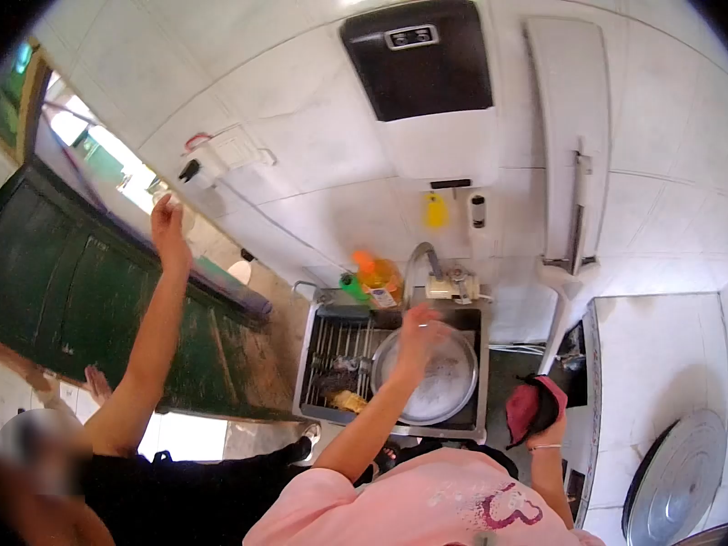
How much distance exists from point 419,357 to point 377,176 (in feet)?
1.025

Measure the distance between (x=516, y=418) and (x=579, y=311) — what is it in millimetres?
679

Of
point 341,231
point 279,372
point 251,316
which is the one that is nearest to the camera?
point 341,231

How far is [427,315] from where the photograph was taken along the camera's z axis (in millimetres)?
494

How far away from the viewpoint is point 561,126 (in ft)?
0.865

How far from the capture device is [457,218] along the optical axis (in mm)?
521

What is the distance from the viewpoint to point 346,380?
853 millimetres

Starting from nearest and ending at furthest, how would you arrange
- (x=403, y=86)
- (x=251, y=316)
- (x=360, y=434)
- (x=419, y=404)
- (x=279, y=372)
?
1. (x=403, y=86)
2. (x=360, y=434)
3. (x=419, y=404)
4. (x=279, y=372)
5. (x=251, y=316)

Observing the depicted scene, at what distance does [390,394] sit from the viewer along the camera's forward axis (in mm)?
384

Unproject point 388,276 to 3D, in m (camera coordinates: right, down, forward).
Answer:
(0.065, 0.009, 0.744)

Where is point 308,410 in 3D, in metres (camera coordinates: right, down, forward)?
(-0.185, 0.448, 0.827)

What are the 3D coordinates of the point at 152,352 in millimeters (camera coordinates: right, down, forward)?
(-408, 143, 410)

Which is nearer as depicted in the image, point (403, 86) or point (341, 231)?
point (403, 86)

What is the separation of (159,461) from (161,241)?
928 mm

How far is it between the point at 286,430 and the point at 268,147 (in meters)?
1.609

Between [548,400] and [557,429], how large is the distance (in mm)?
62

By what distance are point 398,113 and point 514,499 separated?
1.583ft

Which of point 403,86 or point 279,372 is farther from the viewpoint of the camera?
point 279,372

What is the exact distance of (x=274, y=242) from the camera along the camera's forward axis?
0.780m

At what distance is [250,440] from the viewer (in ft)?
5.224

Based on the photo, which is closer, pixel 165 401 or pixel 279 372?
pixel 165 401

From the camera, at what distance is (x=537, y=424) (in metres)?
0.394

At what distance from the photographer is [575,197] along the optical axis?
0.316 metres
